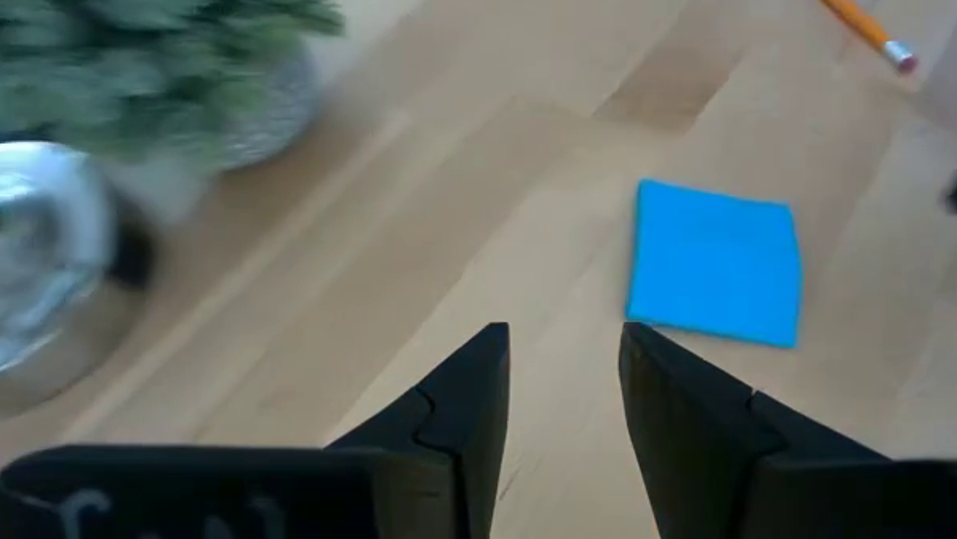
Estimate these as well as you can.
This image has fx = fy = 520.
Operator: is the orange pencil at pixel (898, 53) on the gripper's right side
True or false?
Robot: True
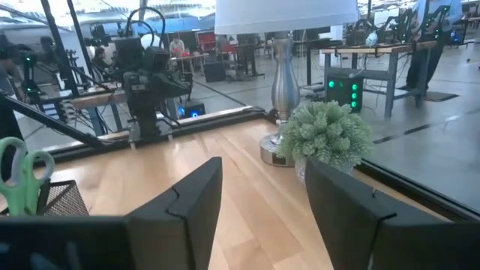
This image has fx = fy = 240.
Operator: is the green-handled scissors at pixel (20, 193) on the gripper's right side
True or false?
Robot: False
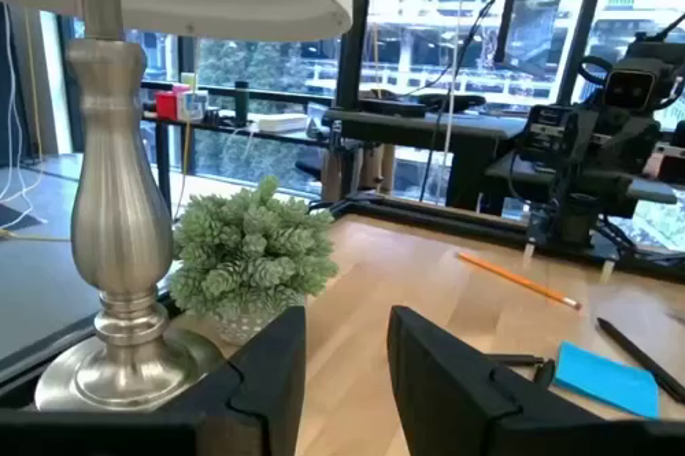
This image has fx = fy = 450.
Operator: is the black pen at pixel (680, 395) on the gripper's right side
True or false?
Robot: True
